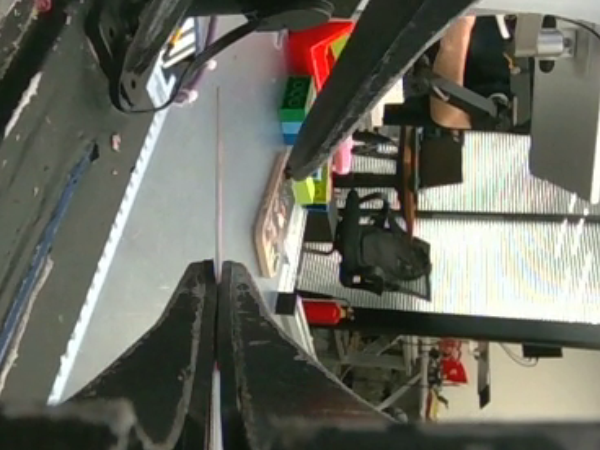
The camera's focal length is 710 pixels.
Prompt: The point at (x=46, y=217) or the point at (x=498, y=194), farther from camera? Reply in plain English.
Response: The point at (x=498, y=194) is deeper.

Prompt: Let me know the depth of the point at (x=158, y=369). Give it in centimeters. Reply in plain English.
Response: 8.6 cm.

Prompt: Is the point at (x=247, y=158) nearer the camera than the point at (x=101, y=199), or is it the reverse? Reply in plain English.
Response: It looks like the point at (x=101, y=199) is nearer.

Prompt: How far into the scene is the point at (x=150, y=158), counting from the camera (centimeters)? Reply in plain English.
Response: 47.0 cm, roughly.

Prompt: What distance is the point at (x=414, y=338) from the camera at (centimeters)? Reply in plain English.
Response: I'd say 463.8 cm.

Prompt: What is the distance between the point at (x=414, y=338) and the point at (x=498, y=194), measured point to point (centimeters)? Reply in plain English.
Response: It's about 104.4 cm.

